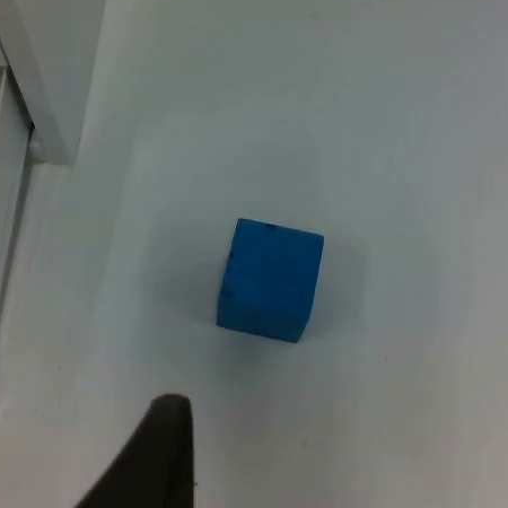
[request] Width across the blue block near 270,279, please.
[reply] ~5.0 cm
[request] dist the white table near 429,134 to the blue block near 270,279?
[reply] ~18.6 cm
[request] Of the white table near 429,134 and the blue block near 270,279, which has the smaller depth?
[reply] the blue block
